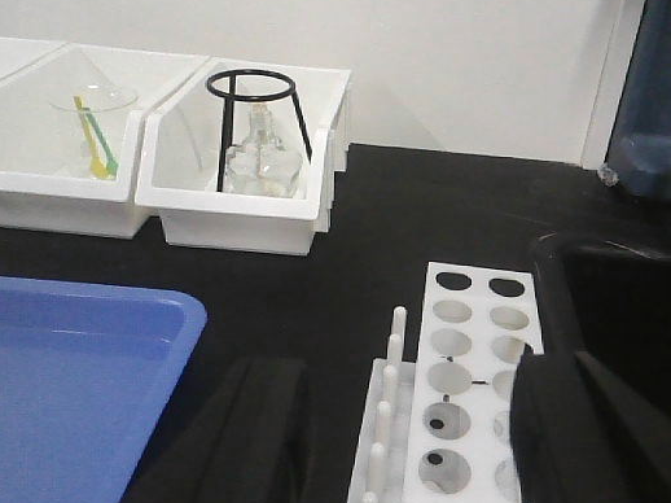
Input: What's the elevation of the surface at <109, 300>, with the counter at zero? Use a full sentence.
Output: The surface at <109, 300> is 0.031 m above the counter.
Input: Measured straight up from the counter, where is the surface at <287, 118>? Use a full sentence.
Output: Relative to the counter, the height of the surface at <287, 118> is 0.092 m.
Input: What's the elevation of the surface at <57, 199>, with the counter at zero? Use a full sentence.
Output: The surface at <57, 199> is 0.042 m above the counter.
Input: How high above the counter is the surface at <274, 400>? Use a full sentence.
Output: Relative to the counter, the height of the surface at <274, 400> is 0.259 m.
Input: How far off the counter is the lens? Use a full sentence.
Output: The lens's height over the counter is 0.331 m.
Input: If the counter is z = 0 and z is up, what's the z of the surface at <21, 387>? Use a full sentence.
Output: The surface at <21, 387> is 0.000 m above the counter.
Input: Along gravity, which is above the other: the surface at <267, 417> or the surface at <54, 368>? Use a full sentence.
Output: Of the surface at <267, 417> and the surface at <54, 368>, the surface at <267, 417> is higher.
